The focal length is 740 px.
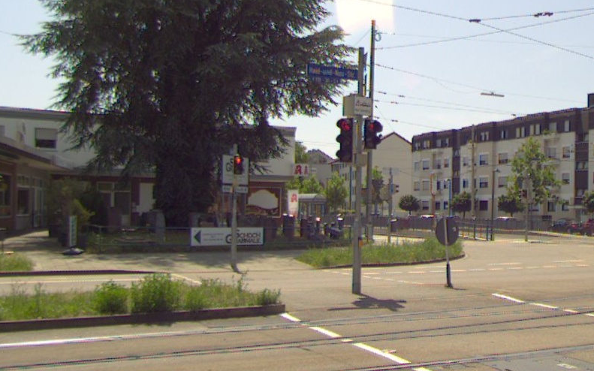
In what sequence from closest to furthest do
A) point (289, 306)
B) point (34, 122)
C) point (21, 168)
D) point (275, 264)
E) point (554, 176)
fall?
point (289, 306) < point (275, 264) < point (21, 168) < point (34, 122) < point (554, 176)

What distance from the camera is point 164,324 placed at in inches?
401

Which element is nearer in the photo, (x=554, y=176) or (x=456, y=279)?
(x=456, y=279)

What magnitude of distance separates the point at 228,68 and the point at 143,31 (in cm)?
505

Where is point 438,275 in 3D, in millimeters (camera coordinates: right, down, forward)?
(3320, 2038, 16944)

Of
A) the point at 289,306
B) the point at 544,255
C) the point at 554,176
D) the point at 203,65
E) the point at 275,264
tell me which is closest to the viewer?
the point at 289,306

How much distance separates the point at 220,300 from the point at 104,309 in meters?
1.66

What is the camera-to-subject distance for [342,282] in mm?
15446

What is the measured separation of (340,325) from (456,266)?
11431 mm

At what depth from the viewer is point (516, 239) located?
38.0 meters

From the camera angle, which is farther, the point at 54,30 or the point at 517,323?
the point at 54,30

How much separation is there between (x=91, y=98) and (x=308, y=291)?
23930 millimetres

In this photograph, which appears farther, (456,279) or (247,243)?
(247,243)

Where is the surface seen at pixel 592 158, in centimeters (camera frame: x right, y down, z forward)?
(3004, -265, 7170)

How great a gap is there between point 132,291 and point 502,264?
1345 cm

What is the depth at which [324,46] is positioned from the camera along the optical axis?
3514 centimetres

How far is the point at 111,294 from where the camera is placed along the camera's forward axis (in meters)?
10.9

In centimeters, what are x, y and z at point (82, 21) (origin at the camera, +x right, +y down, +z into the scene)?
(-825, -623, 3142)

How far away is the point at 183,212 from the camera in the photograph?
35232 mm

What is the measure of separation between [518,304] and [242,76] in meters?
22.7

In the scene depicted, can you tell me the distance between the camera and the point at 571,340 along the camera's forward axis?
853 cm

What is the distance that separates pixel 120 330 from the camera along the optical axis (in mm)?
9746

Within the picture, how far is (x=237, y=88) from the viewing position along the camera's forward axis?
1281 inches
